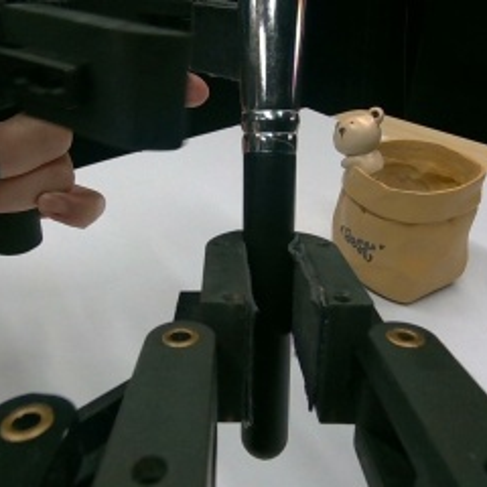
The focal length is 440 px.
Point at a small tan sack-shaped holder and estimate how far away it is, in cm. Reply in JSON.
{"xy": [406, 207], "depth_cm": 23.1}
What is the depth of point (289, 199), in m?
0.082
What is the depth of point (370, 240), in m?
0.256
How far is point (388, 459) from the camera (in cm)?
6.3
